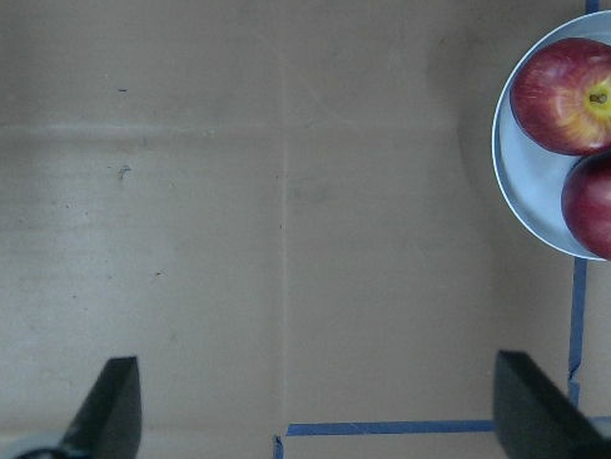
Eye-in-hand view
Question: What's the remaining forward stroke to the plate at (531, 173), in cm? No need to be exact.
Answer: The approach-axis offset between the TCP and the plate is 28 cm.

Question: Side of the plate with respect to the end effector: left or right?
Answer: To reach the plate, the hand has to go right.

Question: how far is the plate off the gripper line vertically in the hand cam
Give it in cm. No need to be exact.
Answer: In tool coordinates, the vertical delta from the gripper's pointing axis to the plate is 2 cm up.

